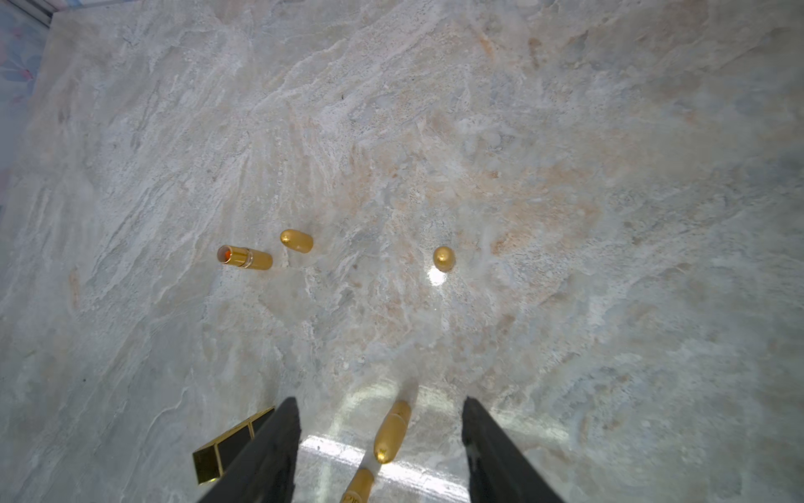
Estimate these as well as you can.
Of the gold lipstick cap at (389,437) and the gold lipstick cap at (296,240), the gold lipstick cap at (296,240) is less tall.
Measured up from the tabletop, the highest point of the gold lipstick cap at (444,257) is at 0.037 m.
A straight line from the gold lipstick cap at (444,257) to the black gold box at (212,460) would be 0.230 m long.
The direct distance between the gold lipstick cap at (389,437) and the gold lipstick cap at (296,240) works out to 0.176 m.
